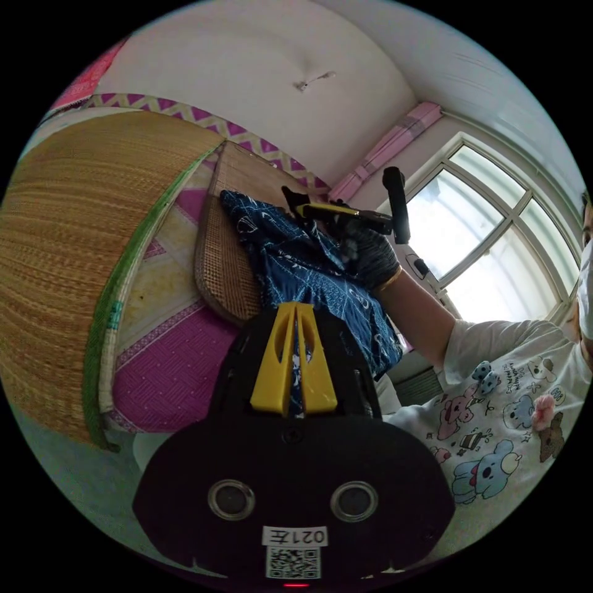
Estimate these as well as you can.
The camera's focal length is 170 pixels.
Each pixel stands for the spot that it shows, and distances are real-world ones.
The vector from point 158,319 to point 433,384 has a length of 155.8 cm.
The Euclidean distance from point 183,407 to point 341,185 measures 230.0 cm.
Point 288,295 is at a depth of 29.4 cm.
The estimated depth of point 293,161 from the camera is 160.9 cm.
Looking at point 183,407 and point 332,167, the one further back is point 332,167.
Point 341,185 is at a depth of 177.4 cm.
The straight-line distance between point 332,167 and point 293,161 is 50.2 cm.
